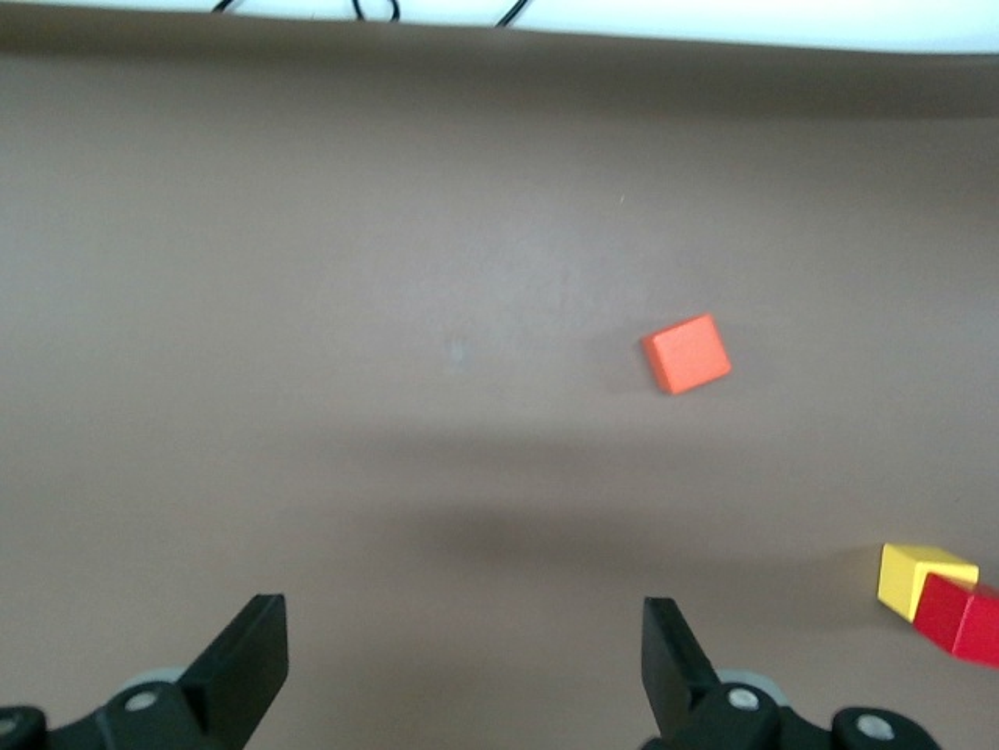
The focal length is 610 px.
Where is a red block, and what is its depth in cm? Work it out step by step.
Pixel: (956, 613)
Edges: (953, 653), (969, 585)
Size in pixels = sqrt((969 - 953)^2 + (653 - 585)^2) = 70 px
True size ≈ 5.1 cm
Depth = focal length * true size / size in pixels = 610 * 5.1 / 70 = 44.4 cm
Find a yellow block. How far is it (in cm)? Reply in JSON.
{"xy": [907, 563], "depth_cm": 49.8}
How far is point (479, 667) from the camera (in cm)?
55.0
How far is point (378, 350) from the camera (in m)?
0.530
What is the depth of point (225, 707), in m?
0.117
